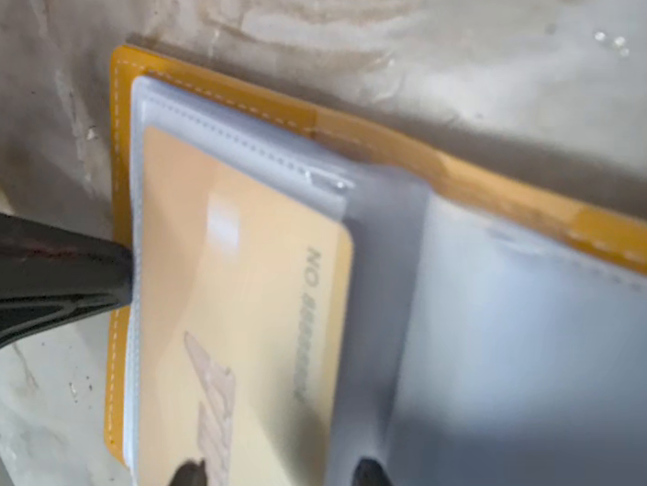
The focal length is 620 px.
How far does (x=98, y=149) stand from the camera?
0.488 feet

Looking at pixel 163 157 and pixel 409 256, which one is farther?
pixel 163 157

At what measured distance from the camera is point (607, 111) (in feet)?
0.256

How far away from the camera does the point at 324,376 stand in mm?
96

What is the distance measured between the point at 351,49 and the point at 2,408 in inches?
7.93

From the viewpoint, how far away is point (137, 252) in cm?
13.2

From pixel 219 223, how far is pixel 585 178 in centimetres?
5.7

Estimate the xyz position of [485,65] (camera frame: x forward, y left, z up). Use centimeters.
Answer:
(8.5, -2.2, 2.3)

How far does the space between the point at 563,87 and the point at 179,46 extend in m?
0.075

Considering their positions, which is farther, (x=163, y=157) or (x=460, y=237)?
(x=163, y=157)

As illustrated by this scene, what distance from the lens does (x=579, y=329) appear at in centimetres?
8.2

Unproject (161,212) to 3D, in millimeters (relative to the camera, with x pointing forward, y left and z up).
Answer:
(119, 32, 6)

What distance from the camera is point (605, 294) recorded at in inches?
3.13

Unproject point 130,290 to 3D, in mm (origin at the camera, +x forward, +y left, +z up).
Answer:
(137, 43, -9)

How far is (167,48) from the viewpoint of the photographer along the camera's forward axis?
12.3cm

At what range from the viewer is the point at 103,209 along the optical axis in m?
0.154

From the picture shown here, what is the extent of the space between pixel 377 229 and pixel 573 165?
27mm

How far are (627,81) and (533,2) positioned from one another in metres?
0.015

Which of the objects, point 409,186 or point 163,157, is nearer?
point 409,186

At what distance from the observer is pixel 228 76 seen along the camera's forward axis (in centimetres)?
11.4

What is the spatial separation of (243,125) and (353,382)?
4.2 cm
